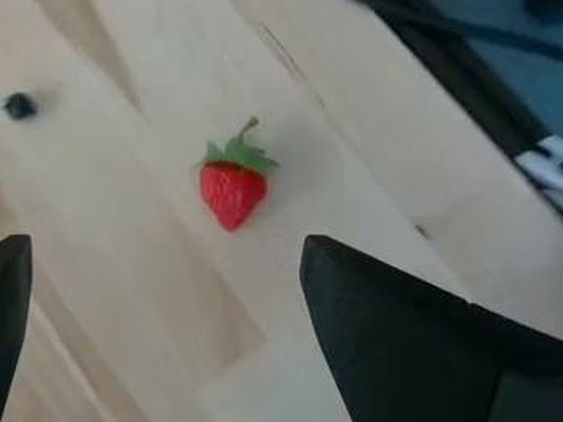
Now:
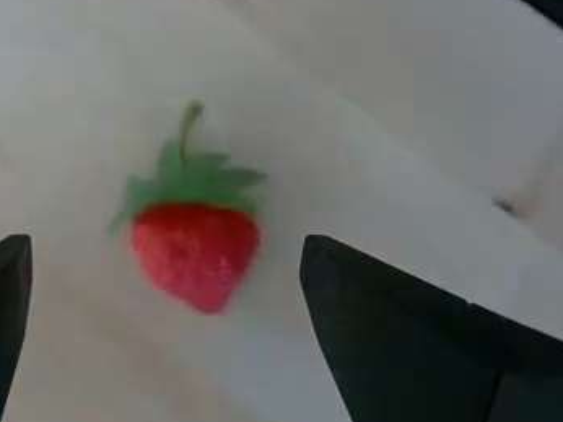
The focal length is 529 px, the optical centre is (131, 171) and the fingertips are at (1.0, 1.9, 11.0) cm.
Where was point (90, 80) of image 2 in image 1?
[203, 89]
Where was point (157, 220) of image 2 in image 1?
[215, 167]
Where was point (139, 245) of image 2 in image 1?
[202, 177]
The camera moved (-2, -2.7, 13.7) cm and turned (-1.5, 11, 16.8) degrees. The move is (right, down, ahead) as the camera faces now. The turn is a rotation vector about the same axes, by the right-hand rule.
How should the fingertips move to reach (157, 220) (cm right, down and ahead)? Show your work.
Same point in image 1: (215, 167)
Lens distortion: small
Without the rotation = (215, 167) rotated by (1.5, -11, -16.8) degrees = (108, 144)
Disparity in y = 144 − 220 = -76 px
Pixels from centre = 144 − 171 = -27 px
Depth = (focal length × move down − pixels from centre × move ahead) ÷ disparity = (529 × (-2.7) − (-27) × 13.7) ÷ (-76) = (-1428.3 − (-369.9)) ÷ (-76) = -1058.4 ÷ (-76) = 13.9 cm
Right of the camera = (x − centre x) × depth ÷ focal length = (157 − 131) × 13.9 ÷ 529 = 0.7 cm
Down from the camera = (y − centre y) × depth ÷ focal length = (220 − 171) × 13.9 ÷ 529 = 1.3 cm
From the fingertips = (right, down, depth) − fingertips = (0.7, 1.3, 13.9) − (1.0, 1.9, 11.0) = (-0.3, -0.6, 2.9) cm
Would the fingertips close on that exact spot? no
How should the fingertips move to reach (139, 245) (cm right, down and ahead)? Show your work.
Same point in image 1: (202, 177)
Lens distortion: small
Without the rotation = (202, 177) rotated by (1.5, -11, -16.8) degrees = (98, 157)
Disparity in y = 157 − 245 = -88 px
Pixels from centre = 157 − 171 = -14 px
Depth = (focal length × move down − pixels from centre × move ahead) ÷ disparity = (529 × (-2.7) − (-14) × 13.7) ÷ (-88) = (-1428.3 − (-191.8)) ÷ (-88) = -1236.5 ÷ (-88) = 14.1 cm
Right of the camera = (x − centre x) × depth ÷ focal length = (139 − 131) × 14.1 ÷ 529 = 0.2 cm
Down from the camera = (y − centre y) × depth ÷ focal length = (245 − 171) × 14.1 ÷ 529 = 2.0 cm
From the fingertips = (right, down, depth) − fingertips = (0.2, 2.0, 14.1) − (1.0, 1.9, 11.0) = (-0.8, 0.1, 3.1) cm
Would the fingertips close on that exact spot? no
